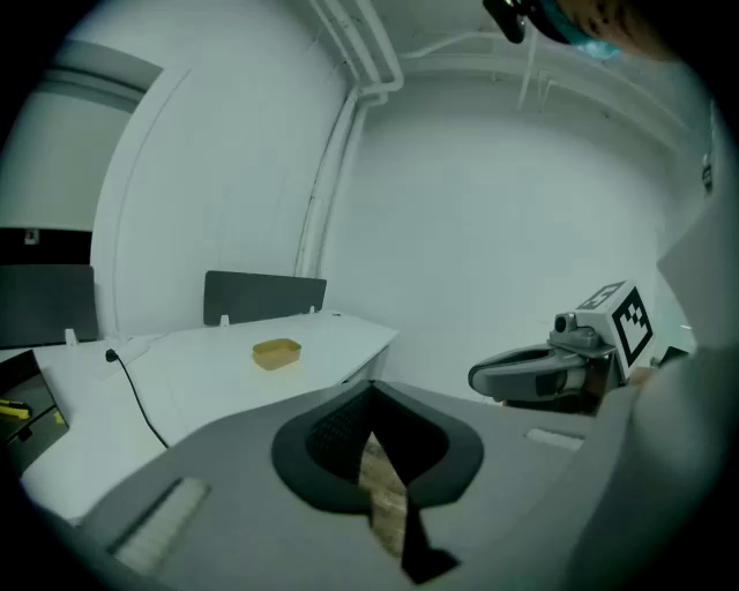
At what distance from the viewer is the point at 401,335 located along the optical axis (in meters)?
1.235

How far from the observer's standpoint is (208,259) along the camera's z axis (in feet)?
2.016

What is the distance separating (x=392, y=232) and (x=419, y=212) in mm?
247

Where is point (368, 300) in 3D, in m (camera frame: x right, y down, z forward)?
(-0.002, 0.035, 1.318)

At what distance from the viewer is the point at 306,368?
0.555 metres

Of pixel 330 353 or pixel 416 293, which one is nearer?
pixel 330 353

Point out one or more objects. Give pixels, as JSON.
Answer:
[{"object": "container", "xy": [278, 351]}]

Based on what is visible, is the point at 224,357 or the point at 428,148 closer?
the point at 224,357

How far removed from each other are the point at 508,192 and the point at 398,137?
992 millimetres

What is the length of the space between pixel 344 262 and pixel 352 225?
1.015 ft

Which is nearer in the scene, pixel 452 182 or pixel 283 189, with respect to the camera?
pixel 283 189

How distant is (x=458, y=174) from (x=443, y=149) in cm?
26.9

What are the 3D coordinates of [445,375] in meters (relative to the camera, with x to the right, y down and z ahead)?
(0.542, 0.570, 1.123)

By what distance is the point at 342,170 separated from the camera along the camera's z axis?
4.059 feet

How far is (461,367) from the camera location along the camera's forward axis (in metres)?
1.083

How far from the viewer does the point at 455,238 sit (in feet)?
3.536

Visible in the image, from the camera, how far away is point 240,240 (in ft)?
2.437

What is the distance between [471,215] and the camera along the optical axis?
1.027m
